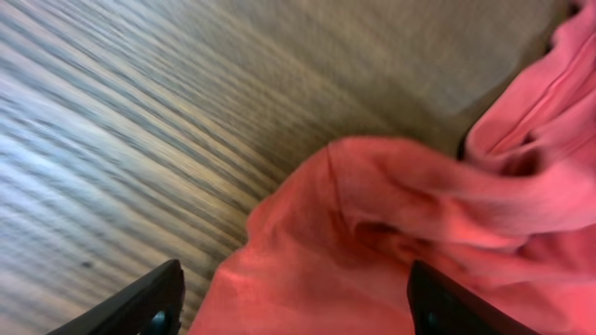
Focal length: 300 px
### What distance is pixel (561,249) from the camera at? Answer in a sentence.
The distance between the lens and pixel (561,249) is 5.2in.

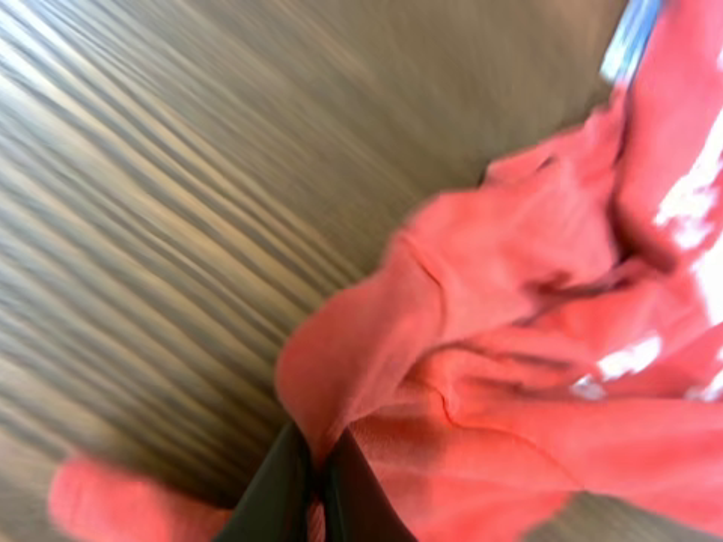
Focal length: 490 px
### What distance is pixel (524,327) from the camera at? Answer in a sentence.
The distance between the lens and pixel (524,327) is 7.6in.

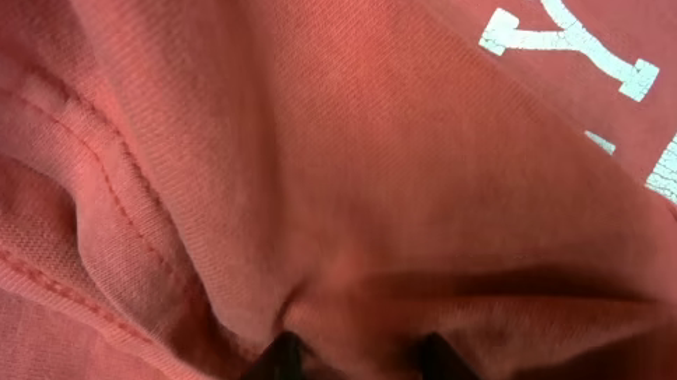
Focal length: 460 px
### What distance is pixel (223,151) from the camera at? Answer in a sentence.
The distance between the lens and pixel (223,151) is 3.4in.

